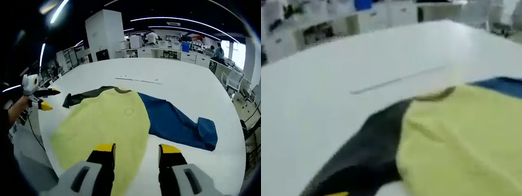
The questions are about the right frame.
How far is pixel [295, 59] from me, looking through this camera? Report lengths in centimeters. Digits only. 79.8
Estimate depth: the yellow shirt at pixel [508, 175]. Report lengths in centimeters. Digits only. 21.1
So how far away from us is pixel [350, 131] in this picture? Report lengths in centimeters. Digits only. 34.2
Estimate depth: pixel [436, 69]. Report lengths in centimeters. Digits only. 51.6
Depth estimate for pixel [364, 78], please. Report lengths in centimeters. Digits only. 51.9
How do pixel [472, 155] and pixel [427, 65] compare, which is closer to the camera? pixel [472, 155]
